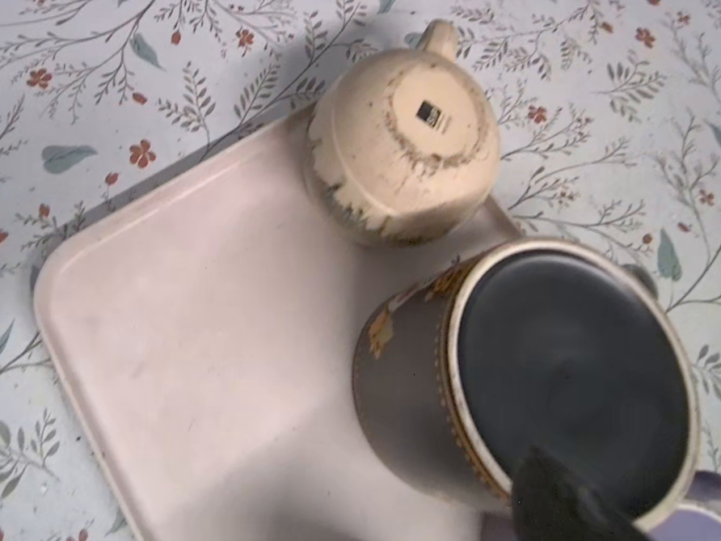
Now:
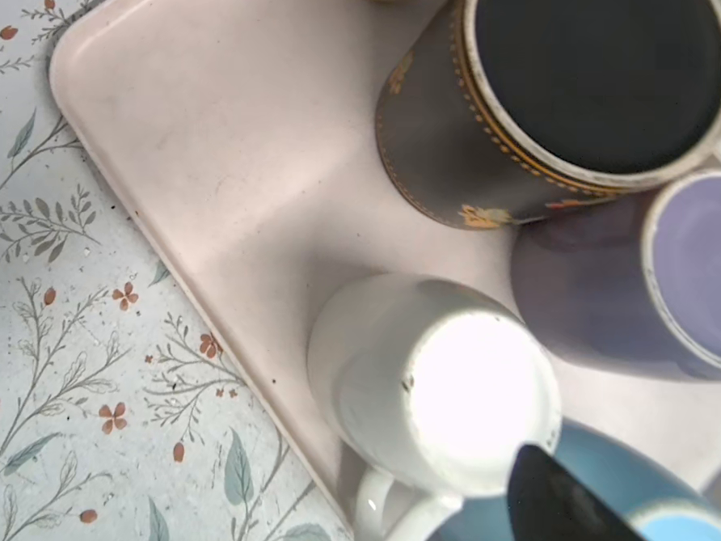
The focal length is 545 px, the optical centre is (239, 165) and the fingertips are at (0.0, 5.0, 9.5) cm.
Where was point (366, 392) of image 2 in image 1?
out of view
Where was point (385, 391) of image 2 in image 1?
out of view
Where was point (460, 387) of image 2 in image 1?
out of view
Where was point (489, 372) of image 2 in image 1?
out of view
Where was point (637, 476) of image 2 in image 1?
out of view
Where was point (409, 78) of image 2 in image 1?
[389, 348]
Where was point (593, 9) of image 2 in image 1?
[565, 341]
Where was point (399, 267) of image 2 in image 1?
[367, 535]
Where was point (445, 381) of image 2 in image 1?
out of view
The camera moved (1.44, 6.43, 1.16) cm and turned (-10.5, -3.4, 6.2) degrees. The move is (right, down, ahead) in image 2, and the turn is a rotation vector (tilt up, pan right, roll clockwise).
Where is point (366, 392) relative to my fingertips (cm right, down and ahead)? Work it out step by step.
Match in image 1: out of view, so can't triangulate
Depth by eye ≈ 20.0 cm
Right of the camera ≈ 4.6 cm
Down from the camera ≈ 7.8 cm
Offset = (right, down, depth) - fingertips = (4.6, 7.8, 20.0) - (0.0, 5.0, 9.5) = (4.6, 2.8, 10.5) cm
Between the fingers? no
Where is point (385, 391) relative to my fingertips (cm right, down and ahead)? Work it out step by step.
Match in image 1: out of view, so can't triangulate
Depth by eye ≈ 18.7 cm
Right of the camera ≈ 5.0 cm
Down from the camera ≈ 7.3 cm
Offset = (right, down, depth) - fingertips = (5.0, 7.3, 18.7) - (0.0, 5.0, 9.5) = (5.0, 2.3, 9.2) cm
Between the fingers? no
